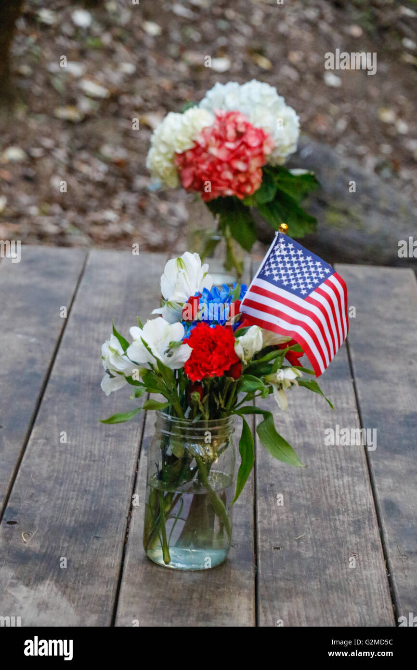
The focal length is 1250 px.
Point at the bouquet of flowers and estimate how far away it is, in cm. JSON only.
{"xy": [200, 407], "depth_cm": 132.1}
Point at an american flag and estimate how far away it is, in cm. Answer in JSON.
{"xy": [299, 301], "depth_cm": 134.5}
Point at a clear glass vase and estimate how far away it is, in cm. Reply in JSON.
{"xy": [190, 491], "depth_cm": 136.3}
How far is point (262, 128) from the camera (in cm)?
197.7
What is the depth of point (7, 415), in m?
1.708
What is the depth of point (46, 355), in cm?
191.1
